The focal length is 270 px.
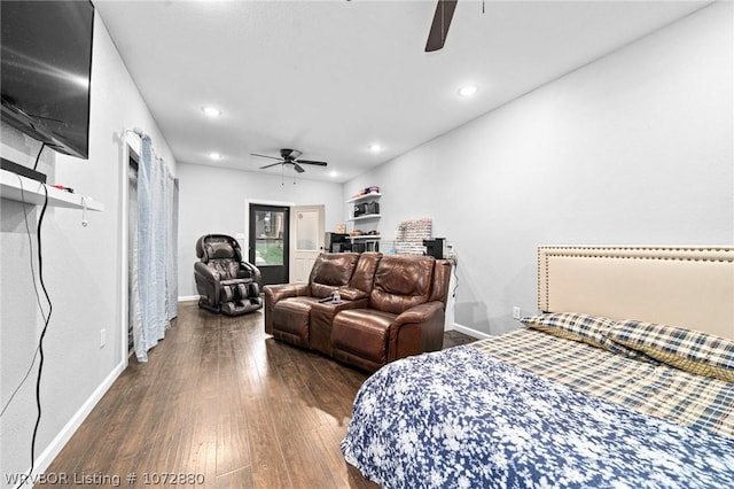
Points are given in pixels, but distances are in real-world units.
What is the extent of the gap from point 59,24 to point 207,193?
15.8 feet

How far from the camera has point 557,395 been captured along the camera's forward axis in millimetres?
1111

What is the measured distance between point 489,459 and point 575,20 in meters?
2.75

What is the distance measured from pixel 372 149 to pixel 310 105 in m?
1.67

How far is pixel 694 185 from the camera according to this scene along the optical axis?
1.86 m

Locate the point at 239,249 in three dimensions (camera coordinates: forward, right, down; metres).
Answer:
(5.13, -2.41, 0.10)

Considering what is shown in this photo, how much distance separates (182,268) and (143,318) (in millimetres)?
3149

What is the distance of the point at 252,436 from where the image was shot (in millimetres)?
1603

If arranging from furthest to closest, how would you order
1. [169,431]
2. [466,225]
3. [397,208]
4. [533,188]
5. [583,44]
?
[397,208] → [466,225] → [533,188] → [583,44] → [169,431]

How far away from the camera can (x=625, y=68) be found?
86.1 inches

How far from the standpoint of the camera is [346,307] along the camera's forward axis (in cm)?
277

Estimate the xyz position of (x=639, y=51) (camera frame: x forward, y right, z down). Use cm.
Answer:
(211, 212, -150)

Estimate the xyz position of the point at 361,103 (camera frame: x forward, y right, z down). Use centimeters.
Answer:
(314, -6, -162)

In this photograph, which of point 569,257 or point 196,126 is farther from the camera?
point 196,126

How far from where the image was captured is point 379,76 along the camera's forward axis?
2621 millimetres

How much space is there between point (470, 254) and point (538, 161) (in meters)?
1.30

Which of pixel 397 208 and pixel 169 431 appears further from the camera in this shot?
pixel 397 208

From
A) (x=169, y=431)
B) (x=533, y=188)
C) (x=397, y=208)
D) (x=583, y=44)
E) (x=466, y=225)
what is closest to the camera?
(x=169, y=431)

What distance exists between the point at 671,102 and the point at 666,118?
0.11m

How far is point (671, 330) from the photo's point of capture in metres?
1.57

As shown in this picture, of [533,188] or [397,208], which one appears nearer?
[533,188]

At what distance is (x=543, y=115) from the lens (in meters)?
2.76

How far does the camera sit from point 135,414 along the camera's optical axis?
1.78 m
